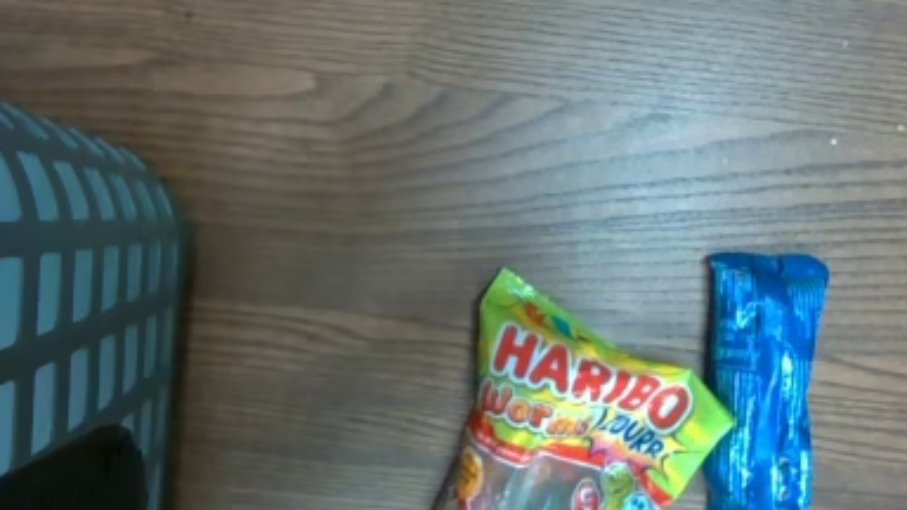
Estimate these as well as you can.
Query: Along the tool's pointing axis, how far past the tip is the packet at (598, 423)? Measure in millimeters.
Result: Around 217 millimeters
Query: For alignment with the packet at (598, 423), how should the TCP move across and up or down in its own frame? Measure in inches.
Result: 1.2 inches to the right, 7.5 inches down
